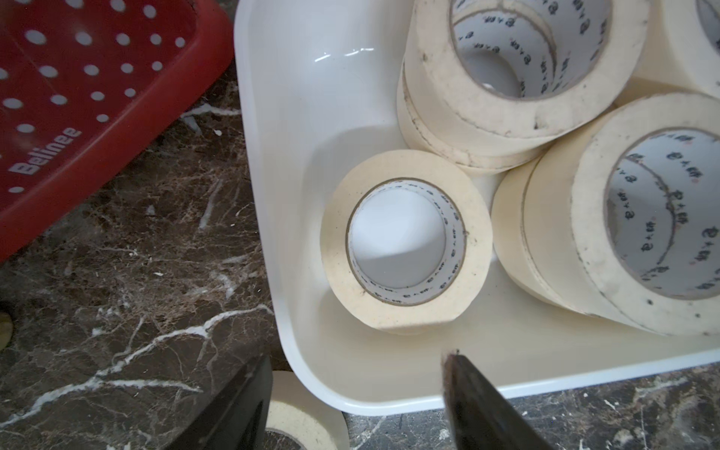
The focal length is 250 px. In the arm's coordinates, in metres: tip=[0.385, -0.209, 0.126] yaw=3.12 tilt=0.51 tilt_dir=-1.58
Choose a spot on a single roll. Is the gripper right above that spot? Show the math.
Single roll: at (405, 242)
Spot straight below the gripper: (358, 308)
Gap right in the picture ~ 0.038 m
Gap up in the picture ~ 0.042 m
Picture right, in the arm's axes = (cos(yaw), sin(yaw)) = (cos(3.12), sin(3.12)) = (-1.000, 0.022)
Picture up, in the arm's axes = (-sin(yaw), cos(yaw)) = (-0.022, -1.000)
Move = gap right * picture right + gap up * picture up = 0.038 * (-1.000, 0.022) + 0.042 * (-0.022, -1.000) = (-0.039, -0.041) m
New position = tip + move = (0.385, -0.209) + (-0.039, -0.041) = (0.346, -0.250) m
Distance to move = sqrt((-0.039)**2 + (-0.041)**2) = 0.057 m
Lined up (within 0.02 m)? 0.057 >= 0.02, so no
